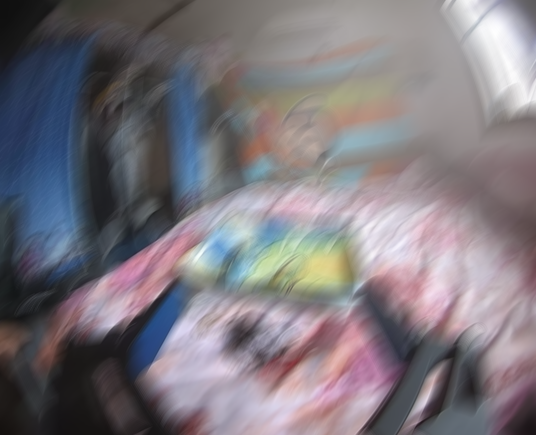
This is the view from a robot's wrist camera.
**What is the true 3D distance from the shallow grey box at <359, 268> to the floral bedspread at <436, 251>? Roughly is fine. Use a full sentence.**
Between the shallow grey box at <359, 268> and the floral bedspread at <436, 251>, the distance is 0.27m.

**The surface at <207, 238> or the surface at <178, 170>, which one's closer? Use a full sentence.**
Between the surface at <178, 170> and the surface at <207, 238>, the lens is nearest to the surface at <207, 238>.

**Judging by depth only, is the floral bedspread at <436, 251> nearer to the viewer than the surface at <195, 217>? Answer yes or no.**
Yes

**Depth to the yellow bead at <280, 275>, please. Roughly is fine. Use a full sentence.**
From the lens, the yellow bead at <280, 275> is about 0.38m away.

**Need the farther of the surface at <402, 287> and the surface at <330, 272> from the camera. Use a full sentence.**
Out of the surface at <402, 287> and the surface at <330, 272>, the one further from the camera is the surface at <330, 272>.

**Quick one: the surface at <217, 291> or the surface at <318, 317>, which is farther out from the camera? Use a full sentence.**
For the surface at <318, 317> versus the surface at <217, 291>, the deeper object is the surface at <217, 291>.

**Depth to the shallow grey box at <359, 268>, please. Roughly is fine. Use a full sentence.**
The picture puts the shallow grey box at <359, 268> at a depth of 0.37m.

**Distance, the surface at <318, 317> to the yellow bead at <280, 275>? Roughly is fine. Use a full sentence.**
In the real scene, the surface at <318, 317> and the yellow bead at <280, 275> are separated by 0.11m, point to point.

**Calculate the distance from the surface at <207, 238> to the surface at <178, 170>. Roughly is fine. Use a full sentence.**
The vector from the surface at <207, 238> to the surface at <178, 170> has a length of 0.86m.

